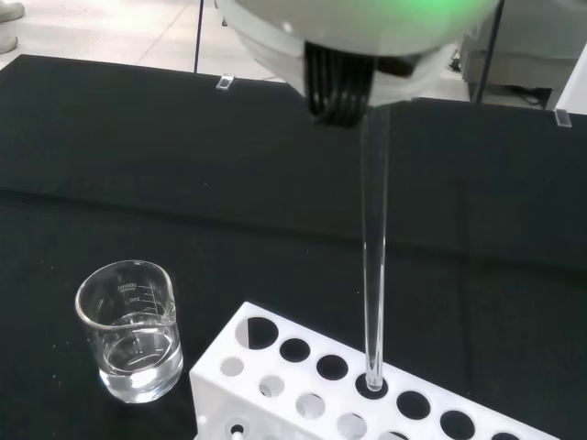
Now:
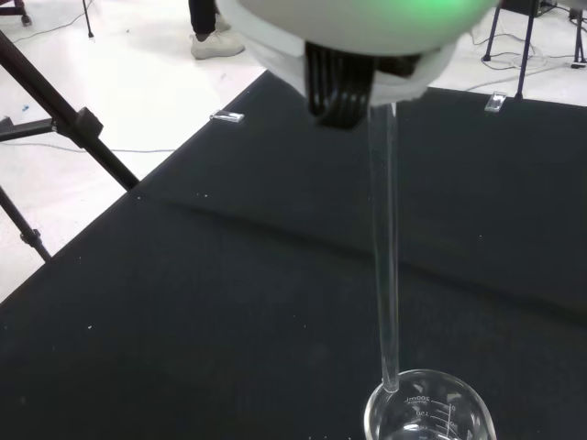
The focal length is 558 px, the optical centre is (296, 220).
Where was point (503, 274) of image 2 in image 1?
[220, 208]
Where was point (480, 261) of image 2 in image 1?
[203, 201]
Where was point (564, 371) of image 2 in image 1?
[256, 268]
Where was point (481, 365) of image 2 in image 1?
[196, 272]
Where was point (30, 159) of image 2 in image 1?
out of view
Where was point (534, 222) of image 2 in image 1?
[246, 169]
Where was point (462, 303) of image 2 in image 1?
[186, 232]
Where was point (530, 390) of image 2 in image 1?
[231, 284]
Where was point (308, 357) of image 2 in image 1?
[53, 288]
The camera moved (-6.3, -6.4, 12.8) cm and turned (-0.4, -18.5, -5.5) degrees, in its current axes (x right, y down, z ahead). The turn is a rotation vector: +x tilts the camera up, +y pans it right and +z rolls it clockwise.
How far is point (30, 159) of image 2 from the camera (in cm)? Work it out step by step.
Match in image 1: out of view, so can't triangulate
Depth by eye ≈ 190.1 cm
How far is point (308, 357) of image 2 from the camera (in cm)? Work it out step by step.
Match in image 1: (53, 288)
Lens distortion: small
Corrected for the turn = (53, 288) rotated by (0.4, 18.5, 5.5) degrees = (242, 265)
Disparity in y = 265 - 357 = -92 px
Pixels from centre = 265 - 220 = 45 px
Depth = (focal length × move down - pixels from centre × move ahead) / disparity = (558 × (-6.4) - 45 × 12.8) / (-92) = (-3571.2 - 576) / (-92) = -4147.2 / (-92) = 45.1 cm
